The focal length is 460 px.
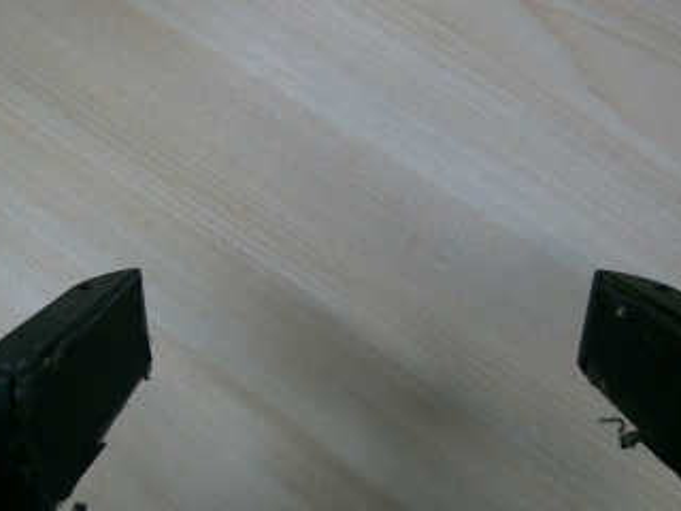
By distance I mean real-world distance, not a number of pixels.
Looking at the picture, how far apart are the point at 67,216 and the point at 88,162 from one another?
0.059 ft

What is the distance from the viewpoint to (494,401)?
128mm

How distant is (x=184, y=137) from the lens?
0.14 metres

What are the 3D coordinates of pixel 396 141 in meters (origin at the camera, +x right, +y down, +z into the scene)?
(0.017, -0.035, 0.142)

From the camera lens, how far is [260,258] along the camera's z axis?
13.6cm

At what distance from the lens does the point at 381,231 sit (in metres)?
0.14

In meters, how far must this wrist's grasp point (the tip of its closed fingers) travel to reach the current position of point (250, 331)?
0.04

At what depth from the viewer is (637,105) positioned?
0.14 meters

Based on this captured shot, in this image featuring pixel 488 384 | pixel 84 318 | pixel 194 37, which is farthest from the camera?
pixel 194 37

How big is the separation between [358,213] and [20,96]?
0.385 ft

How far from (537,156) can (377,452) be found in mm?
98

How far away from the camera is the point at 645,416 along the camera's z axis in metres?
0.08

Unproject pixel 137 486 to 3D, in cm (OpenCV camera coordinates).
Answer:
(-5.6, 6.4, 12.5)

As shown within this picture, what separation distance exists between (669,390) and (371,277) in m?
0.08

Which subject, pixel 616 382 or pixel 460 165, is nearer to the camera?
pixel 616 382

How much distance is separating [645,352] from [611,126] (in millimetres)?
92

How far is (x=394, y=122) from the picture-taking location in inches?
5.63

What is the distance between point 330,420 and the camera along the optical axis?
127mm

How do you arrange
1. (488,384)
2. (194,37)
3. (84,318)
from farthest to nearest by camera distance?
(194,37), (488,384), (84,318)

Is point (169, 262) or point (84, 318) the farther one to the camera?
point (169, 262)

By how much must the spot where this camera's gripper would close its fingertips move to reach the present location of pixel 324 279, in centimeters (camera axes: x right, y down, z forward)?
(-0.9, 0.1, 2.2)

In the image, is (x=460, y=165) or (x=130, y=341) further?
(x=460, y=165)

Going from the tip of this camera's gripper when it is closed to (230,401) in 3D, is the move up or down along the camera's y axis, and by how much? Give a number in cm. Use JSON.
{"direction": "down", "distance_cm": 3.4}

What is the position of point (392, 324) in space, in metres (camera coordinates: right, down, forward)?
(0.015, 0.020, 0.132)

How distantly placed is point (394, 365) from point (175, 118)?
0.331 ft

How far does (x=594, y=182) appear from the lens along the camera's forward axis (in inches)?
5.47

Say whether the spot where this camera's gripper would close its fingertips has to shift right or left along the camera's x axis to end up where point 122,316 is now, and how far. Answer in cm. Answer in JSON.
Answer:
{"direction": "left", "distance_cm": 4.2}
